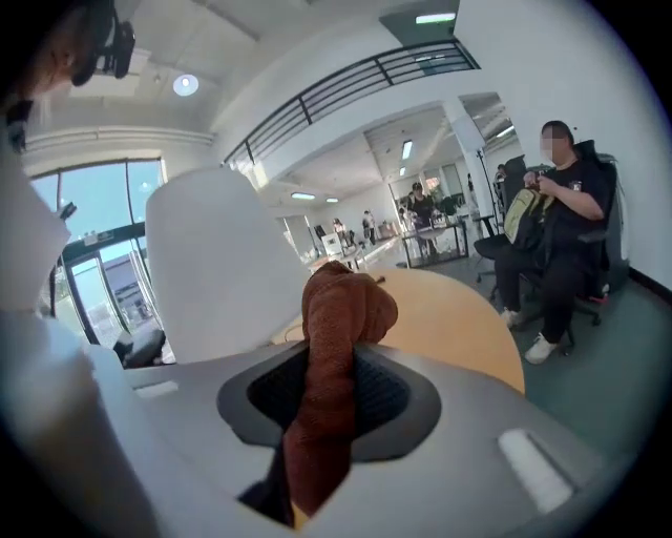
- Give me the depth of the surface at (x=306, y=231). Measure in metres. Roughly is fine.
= 4.96
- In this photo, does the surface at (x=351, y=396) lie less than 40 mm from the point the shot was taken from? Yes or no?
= No.
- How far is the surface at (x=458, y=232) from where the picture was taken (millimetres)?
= 2015
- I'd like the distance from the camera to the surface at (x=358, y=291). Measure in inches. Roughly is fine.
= 4
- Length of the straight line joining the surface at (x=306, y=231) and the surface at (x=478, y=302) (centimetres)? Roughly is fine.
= 496
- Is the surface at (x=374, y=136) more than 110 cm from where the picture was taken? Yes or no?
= Yes.
